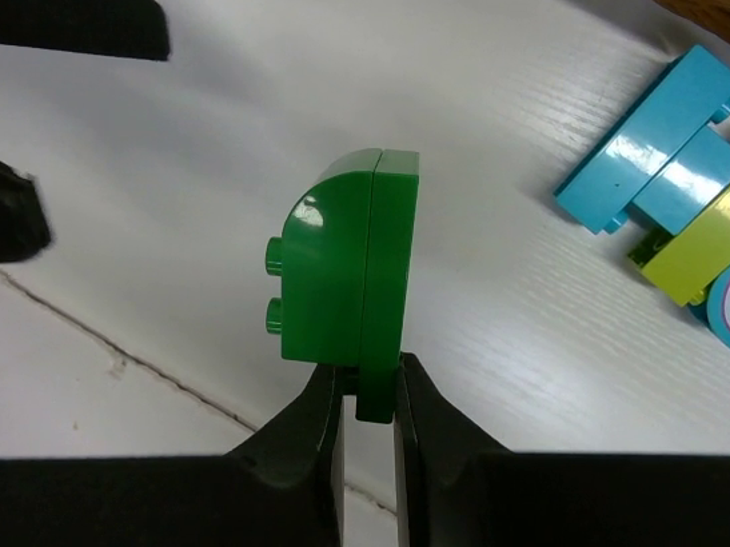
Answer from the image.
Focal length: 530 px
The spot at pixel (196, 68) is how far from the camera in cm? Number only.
24

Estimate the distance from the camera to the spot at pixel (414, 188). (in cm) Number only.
11

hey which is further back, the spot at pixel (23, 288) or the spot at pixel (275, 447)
spot at pixel (23, 288)

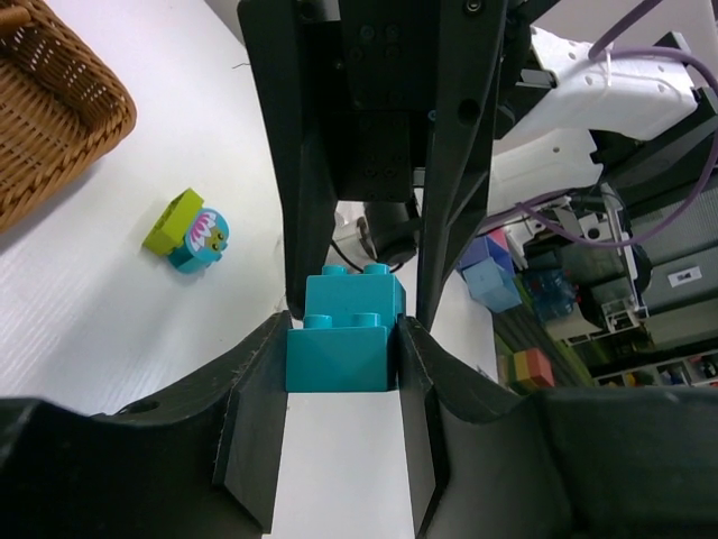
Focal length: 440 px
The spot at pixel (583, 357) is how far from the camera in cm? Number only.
531

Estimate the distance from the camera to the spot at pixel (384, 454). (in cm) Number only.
55

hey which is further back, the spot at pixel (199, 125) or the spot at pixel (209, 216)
spot at pixel (199, 125)

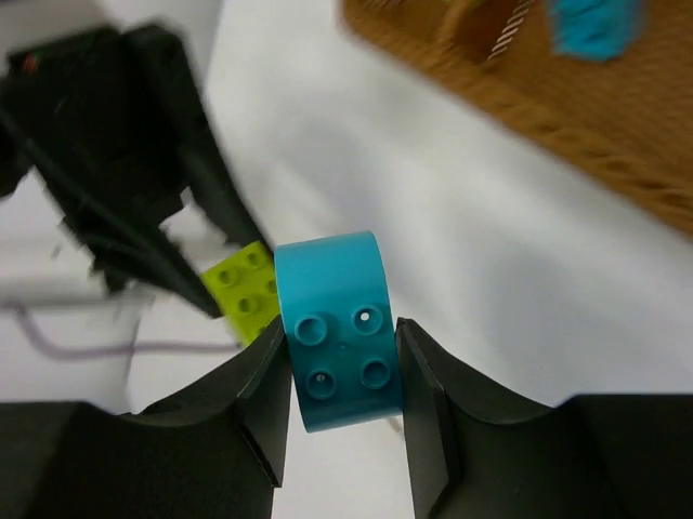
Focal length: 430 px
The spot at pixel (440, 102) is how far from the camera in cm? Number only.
32

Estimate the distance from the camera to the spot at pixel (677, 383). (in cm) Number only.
21

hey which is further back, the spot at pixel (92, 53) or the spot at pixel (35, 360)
spot at pixel (35, 360)

